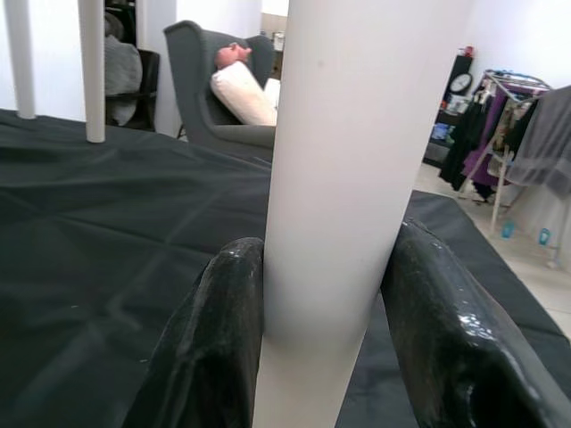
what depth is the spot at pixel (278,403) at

3.8 inches

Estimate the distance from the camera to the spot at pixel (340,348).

3.5 inches

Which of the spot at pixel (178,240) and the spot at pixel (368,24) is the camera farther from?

the spot at pixel (178,240)

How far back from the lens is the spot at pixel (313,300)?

3.2 inches

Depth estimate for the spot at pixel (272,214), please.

3.2 inches

